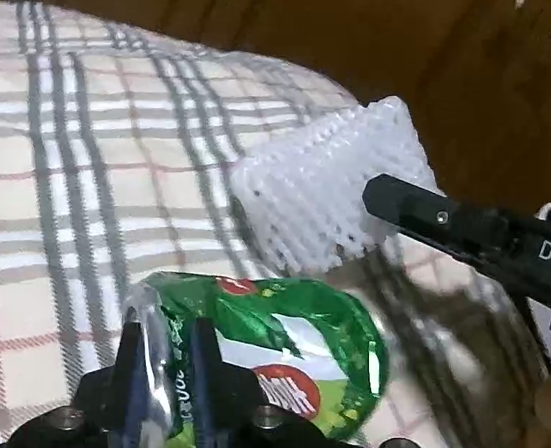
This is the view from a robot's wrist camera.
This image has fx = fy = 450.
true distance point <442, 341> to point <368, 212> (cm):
10
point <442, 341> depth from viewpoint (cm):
23
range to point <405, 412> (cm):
19
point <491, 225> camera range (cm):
15
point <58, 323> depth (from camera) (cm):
14
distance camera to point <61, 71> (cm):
21
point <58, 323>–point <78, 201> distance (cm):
6
